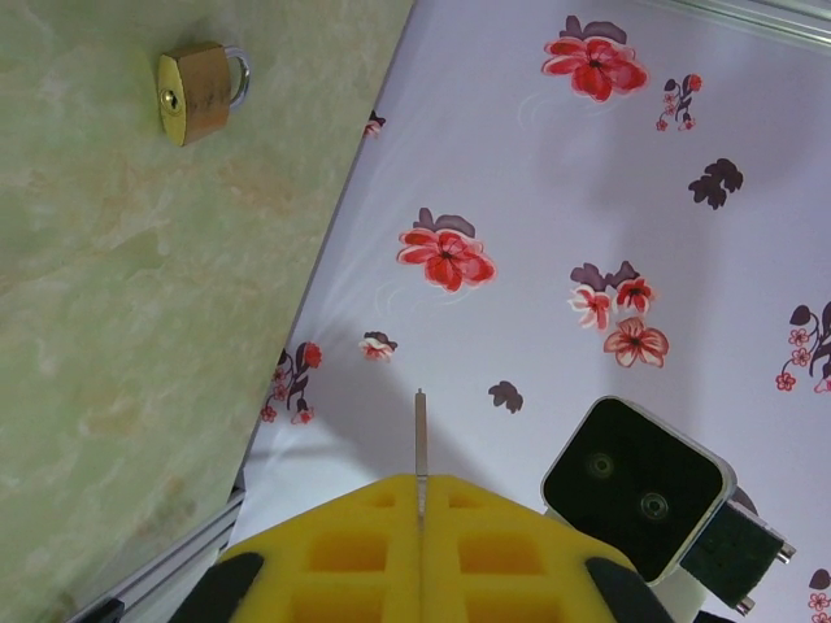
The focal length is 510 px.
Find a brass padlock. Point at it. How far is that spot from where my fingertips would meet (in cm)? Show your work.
Where the fingertips would meet: pixel (421, 470), depth ≈ 9.5 cm
Brass padlock: pixel (195, 91), depth ≈ 27.1 cm
Forward = object depth − fingertip depth = 27.1 − 9.5 = 17.6 cm
Right of the fingertips ≈ -11.9 cm
Down from the fingertips ≈ -14.7 cm
Straight-line distance = √(forward² + right² + down²) = √(17.6² + (-11.9)² + (-14.7)²) = 25.8 cm
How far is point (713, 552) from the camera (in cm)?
14.0
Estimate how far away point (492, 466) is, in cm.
61.2
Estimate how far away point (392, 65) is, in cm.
61.7
